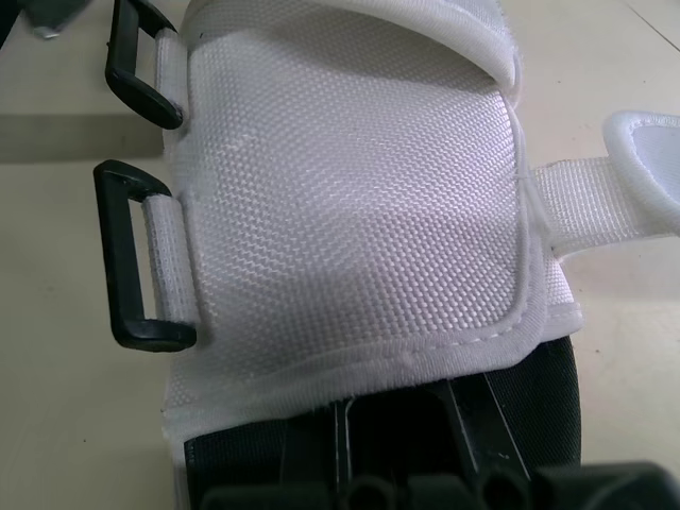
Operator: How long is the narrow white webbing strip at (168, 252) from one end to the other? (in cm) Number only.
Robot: 2.5
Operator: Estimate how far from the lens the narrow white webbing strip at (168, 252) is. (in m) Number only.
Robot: 0.079
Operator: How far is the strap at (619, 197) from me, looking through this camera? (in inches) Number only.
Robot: 3.8
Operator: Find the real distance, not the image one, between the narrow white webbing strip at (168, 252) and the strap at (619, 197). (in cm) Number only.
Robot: 10.1
